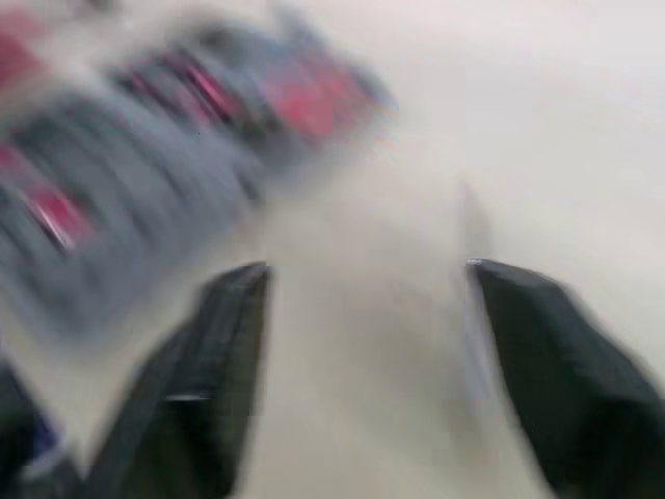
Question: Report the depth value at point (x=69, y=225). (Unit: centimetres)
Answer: 22.2 centimetres

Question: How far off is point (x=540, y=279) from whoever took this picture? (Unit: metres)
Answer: 0.079 metres

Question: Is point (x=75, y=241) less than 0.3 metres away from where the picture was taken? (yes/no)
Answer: Yes

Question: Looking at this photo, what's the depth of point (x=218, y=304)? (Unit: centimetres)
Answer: 7.0 centimetres

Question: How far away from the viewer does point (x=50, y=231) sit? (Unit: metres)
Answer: 0.221 metres

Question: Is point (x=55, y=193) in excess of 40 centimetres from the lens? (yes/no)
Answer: No

